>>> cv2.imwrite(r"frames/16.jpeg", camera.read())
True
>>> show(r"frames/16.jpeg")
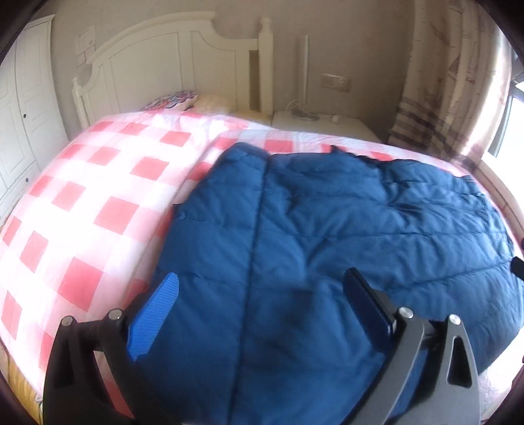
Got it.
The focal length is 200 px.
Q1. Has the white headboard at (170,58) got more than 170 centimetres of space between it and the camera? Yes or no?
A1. no

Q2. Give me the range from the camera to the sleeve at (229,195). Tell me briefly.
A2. 19.4 centimetres, roughly.

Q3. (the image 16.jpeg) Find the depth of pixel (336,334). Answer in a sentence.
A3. That's 11.3 centimetres.

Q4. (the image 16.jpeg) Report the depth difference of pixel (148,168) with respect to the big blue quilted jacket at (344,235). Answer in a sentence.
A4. It's 13.2 centimetres deeper.

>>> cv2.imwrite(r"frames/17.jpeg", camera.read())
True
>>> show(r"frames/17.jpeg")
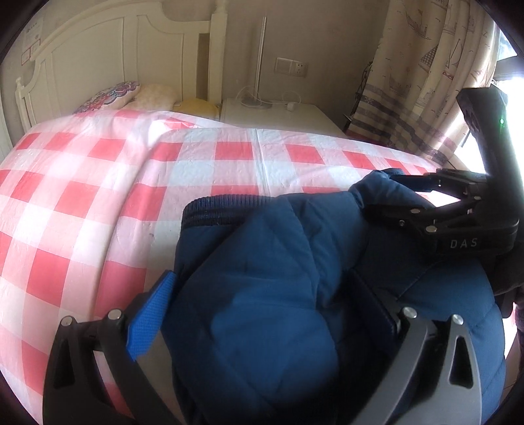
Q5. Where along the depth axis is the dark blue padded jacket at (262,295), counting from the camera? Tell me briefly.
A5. Somewhere near 8.5 centimetres.

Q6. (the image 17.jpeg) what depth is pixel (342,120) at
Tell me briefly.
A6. Around 100.6 centimetres.

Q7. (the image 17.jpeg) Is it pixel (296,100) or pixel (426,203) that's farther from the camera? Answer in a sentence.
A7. My answer is pixel (296,100).

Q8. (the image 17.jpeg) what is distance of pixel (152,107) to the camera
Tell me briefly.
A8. Somewhere near 61.0 centimetres.

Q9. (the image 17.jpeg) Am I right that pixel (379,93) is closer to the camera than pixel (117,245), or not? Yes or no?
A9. no

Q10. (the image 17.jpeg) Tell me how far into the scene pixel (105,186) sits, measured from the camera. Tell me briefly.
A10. 20.9 centimetres, roughly.

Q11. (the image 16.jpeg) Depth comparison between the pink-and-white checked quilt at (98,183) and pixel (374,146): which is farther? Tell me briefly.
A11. Looks like pixel (374,146).

